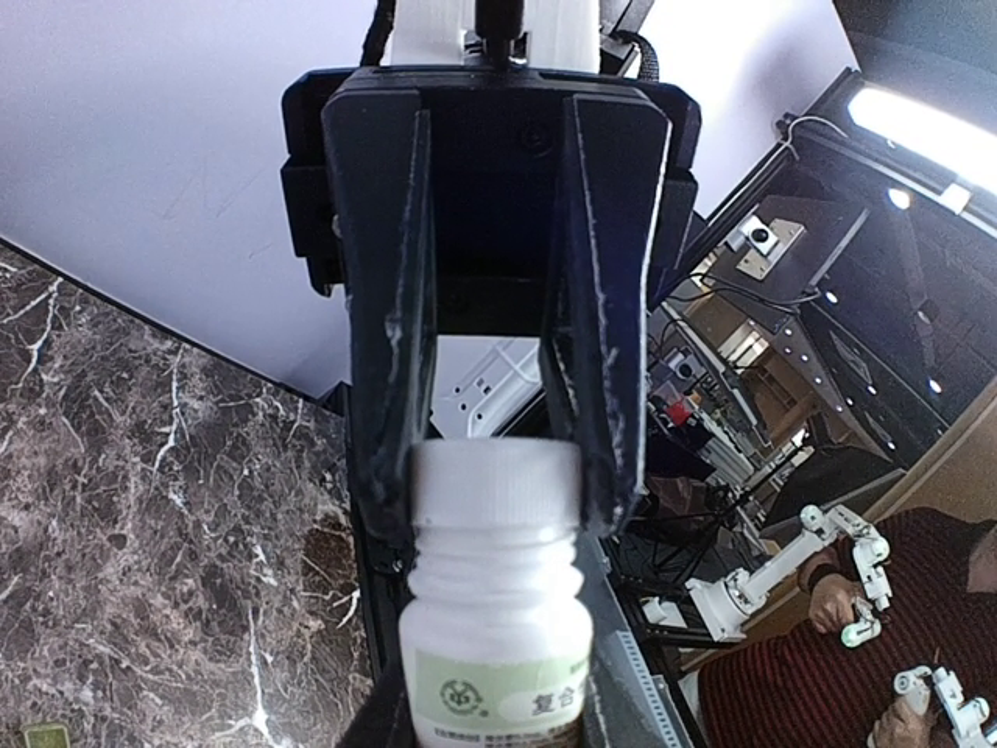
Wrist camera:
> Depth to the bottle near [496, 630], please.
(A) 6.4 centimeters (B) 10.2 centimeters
(A)
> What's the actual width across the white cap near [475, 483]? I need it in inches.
0.4 inches
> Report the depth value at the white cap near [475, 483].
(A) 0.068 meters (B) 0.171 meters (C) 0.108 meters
(A)
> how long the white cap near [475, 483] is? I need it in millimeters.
22 millimeters
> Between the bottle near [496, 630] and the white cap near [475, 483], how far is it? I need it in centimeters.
2.0 centimeters
